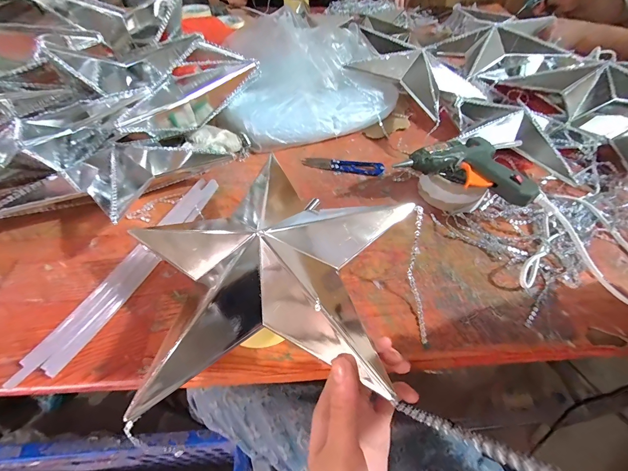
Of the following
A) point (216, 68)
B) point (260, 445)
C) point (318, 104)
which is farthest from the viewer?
point (318, 104)

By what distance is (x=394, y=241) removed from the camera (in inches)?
14.34

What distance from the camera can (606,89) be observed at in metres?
0.51

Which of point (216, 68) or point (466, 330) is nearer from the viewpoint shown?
point (466, 330)

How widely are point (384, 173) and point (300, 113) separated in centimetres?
16.0

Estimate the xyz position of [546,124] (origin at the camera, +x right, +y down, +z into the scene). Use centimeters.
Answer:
(36.6, -17.5, 48.1)

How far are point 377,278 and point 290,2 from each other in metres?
1.12

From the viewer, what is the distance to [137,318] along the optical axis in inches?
11.78

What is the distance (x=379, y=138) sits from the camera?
1.710 ft

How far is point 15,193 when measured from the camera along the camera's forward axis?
341mm

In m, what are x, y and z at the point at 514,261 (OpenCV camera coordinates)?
(0.224, 0.028, 0.341)

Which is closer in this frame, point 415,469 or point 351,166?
point 415,469

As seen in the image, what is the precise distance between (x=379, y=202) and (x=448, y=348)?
0.20m

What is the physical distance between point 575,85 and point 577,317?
485 millimetres

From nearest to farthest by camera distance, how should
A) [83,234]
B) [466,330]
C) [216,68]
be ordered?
[466,330]
[83,234]
[216,68]

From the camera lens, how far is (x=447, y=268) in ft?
1.10

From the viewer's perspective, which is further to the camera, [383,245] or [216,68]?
[216,68]

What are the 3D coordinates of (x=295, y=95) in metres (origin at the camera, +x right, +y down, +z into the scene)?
(-0.029, -0.217, 0.474)

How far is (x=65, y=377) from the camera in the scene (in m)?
0.26

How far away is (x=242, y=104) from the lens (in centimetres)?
47.2

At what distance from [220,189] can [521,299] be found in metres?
0.38

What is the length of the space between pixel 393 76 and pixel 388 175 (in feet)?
0.58

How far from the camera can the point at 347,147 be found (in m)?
0.50
